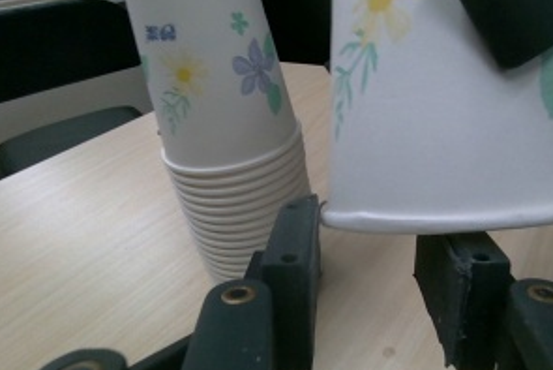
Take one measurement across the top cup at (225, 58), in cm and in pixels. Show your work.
Real size: about 5.6 cm
Opposite edges: (147, 79), (273, 46)
Size in pixels = sqrt((273 - 147)^2 + (79 - 46)^2) = 130 px
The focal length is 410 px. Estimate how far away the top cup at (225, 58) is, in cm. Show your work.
Depth = focal length * real size / size in pixels = 410 * 5.6 / 130 = 17.7 cm
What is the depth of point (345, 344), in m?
0.222
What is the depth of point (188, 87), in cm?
17.0
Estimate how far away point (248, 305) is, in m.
0.068
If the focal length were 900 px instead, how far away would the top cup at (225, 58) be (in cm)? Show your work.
Depth = focal length * real size / size in pixels = 900 * 5.6 / 130 = 38.8 cm
